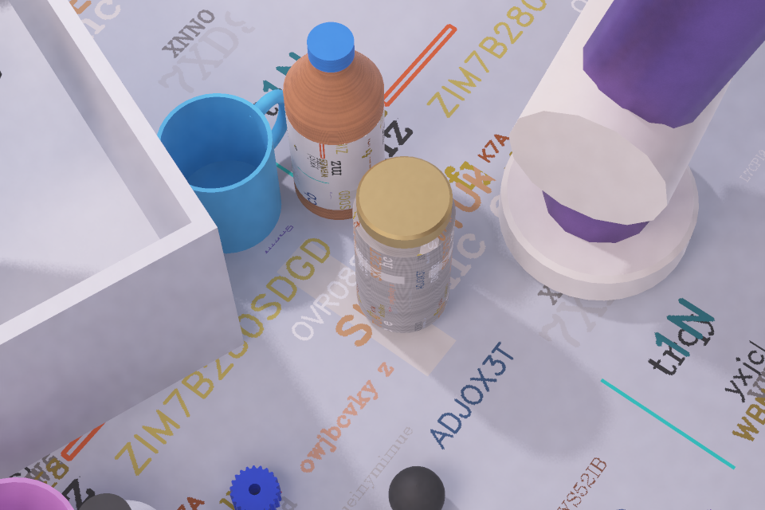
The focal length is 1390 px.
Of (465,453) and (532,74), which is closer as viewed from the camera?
(465,453)

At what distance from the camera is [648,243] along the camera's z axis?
3.178 feet

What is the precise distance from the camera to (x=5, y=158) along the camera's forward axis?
3.415 ft

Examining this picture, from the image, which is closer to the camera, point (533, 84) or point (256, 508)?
point (256, 508)

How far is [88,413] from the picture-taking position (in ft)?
3.024

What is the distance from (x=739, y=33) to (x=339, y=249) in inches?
14.63

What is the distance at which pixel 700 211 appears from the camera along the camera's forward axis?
3.347 feet

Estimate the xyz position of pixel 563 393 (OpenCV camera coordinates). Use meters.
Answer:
(0.124, 0.095, 0.955)

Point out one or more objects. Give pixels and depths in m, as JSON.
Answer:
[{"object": "gear", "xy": [253, 485], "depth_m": 0.910}, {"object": "jar", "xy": [403, 243], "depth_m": 0.857}]

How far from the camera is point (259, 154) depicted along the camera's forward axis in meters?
1.012

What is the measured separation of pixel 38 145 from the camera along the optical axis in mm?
1046

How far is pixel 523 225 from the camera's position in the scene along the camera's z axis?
0.976 meters

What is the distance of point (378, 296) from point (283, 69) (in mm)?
240

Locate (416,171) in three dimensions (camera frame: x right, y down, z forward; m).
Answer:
(0.021, -0.052, 0.874)

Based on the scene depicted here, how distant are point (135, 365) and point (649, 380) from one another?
1.144 feet

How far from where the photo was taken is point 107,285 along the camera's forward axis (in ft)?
2.642

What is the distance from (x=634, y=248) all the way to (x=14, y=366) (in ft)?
1.392

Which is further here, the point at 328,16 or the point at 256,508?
the point at 328,16
